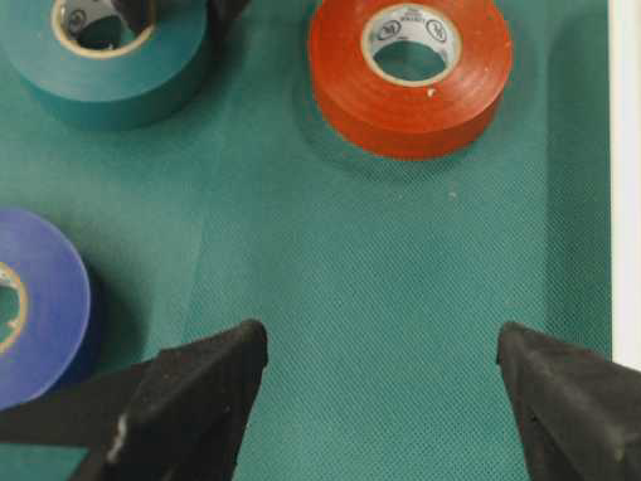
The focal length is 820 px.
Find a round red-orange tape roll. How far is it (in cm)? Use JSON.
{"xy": [396, 118], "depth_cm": 28.5}
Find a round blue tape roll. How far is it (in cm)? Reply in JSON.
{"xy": [135, 88], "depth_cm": 28.3}
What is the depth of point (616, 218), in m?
0.25
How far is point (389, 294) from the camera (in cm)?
28.1
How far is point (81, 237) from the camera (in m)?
0.28
